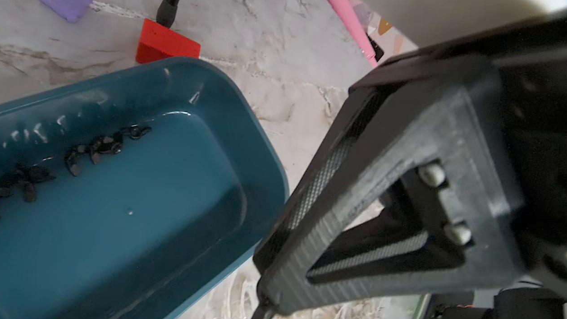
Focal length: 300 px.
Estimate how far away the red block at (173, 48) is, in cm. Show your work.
Actual size ≈ 5.8 cm
Edges: (139, 40), (200, 55)
Size in the image = √((200 − 139)² + (55 − 40)²) = 63 px
Distance = focal length × actual size / size in the image = 300 × 5.8 / 63 = 27.6 cm
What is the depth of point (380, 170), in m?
0.083
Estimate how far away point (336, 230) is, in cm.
9.1
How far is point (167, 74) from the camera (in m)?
0.256
